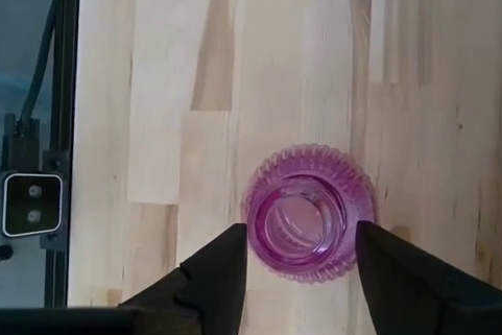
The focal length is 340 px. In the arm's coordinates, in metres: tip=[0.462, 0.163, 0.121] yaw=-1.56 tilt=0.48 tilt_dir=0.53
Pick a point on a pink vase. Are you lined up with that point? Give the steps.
Pink vase: pixel (309, 195)
Going straight down, the gripper lands at: (311, 229)
Error right in the picture ~ -0.001 m
Error up in the picture ~ 0.013 m
Picture right, in the arm's axes = (cos(yaw), sin(yaw)) = (cos(-1.56), sin(-1.56)) = (0.011, -1.000)
Picture up, in the arm's axes = (-sin(yaw), cos(yaw)) = (1.000, 0.011)
Move = error right * picture right + error up * picture up = -0.001 * (0.011, -1.000) + 0.013 * (1.000, 0.011) = (0.013, 0.001) m
Goal = tip + move = (0.462, 0.163) + (0.013, 0.001) = (0.475, 0.164) m
Length of the move = sqrt(0.013**2 + 0.001**2) = 0.013 m
Lined up (within 0.02 m)? 0.013 < 0.02, so yes
